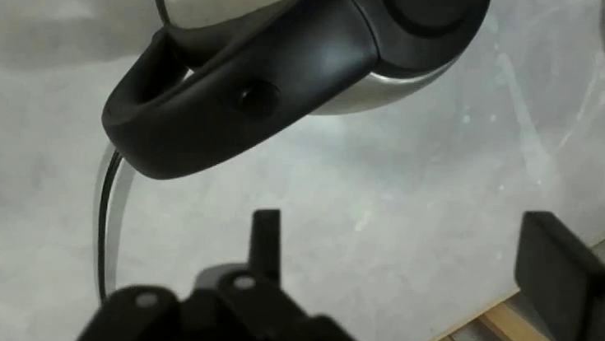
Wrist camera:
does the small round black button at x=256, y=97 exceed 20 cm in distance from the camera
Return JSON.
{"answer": true}
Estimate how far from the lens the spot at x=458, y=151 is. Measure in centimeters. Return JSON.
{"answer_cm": 55.8}
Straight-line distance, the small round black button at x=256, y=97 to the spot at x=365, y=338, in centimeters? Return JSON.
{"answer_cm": 41.5}
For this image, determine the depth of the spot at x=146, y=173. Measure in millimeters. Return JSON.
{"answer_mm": 265}
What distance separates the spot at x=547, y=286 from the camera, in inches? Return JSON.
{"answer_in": 6.0}
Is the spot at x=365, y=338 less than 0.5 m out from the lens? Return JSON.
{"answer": false}
